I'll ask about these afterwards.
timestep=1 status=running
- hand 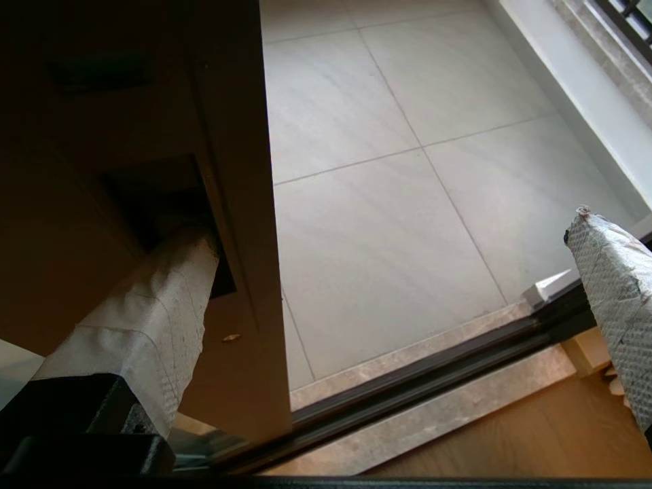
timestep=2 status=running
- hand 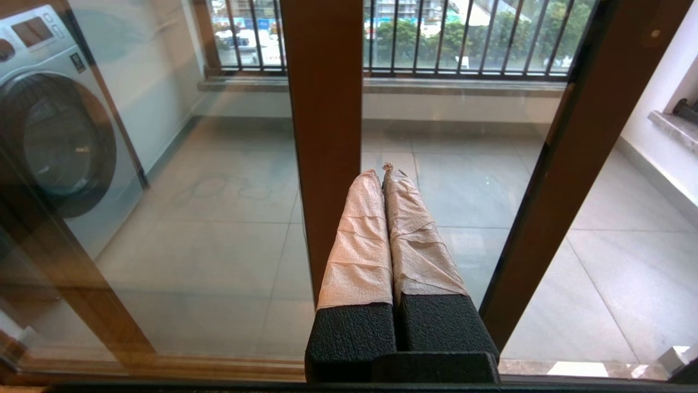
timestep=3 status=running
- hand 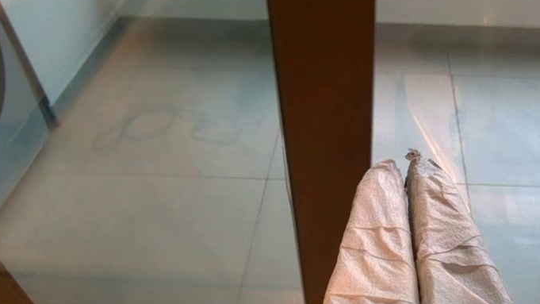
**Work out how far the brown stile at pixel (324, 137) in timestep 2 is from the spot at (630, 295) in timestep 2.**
About 1.43 m.

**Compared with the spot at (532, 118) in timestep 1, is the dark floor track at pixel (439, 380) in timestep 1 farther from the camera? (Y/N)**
N.

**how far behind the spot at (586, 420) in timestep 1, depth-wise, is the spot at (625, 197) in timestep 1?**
About 0.36 m.

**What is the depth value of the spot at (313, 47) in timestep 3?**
About 0.44 m.

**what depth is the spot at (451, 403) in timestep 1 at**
About 1.10 m.

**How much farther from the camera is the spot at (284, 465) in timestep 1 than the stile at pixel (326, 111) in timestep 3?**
0.52 m.

